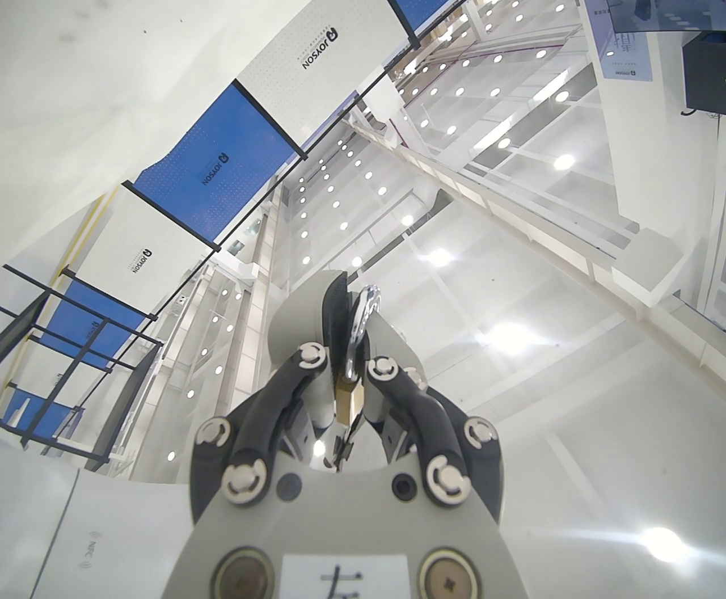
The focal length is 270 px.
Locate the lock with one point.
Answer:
(347,397)

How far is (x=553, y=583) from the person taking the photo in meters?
3.50

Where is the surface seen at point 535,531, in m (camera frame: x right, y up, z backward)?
(2.811, -3.578, -3.883)

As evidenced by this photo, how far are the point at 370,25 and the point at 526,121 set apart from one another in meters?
4.66

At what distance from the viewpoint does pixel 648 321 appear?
393.6 cm

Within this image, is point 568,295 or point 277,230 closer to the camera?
point 568,295

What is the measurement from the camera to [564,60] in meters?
4.76

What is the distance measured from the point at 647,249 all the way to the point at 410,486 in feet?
17.95

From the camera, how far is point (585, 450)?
3.94 meters

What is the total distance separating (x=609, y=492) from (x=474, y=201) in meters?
5.51

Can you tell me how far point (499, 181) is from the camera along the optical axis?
17.296 ft

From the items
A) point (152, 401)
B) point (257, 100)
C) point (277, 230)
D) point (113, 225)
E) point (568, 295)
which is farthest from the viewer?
point (277, 230)

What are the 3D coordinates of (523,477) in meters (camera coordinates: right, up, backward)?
(2.776, -2.902, -4.236)

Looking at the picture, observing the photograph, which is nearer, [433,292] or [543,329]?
[543,329]

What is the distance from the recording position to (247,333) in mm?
6438

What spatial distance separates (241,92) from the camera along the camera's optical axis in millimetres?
2341

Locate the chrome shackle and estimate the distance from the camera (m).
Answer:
(364, 309), 0.115 m

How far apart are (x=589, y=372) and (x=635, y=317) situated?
1.13m

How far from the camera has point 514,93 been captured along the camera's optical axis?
207.40 inches
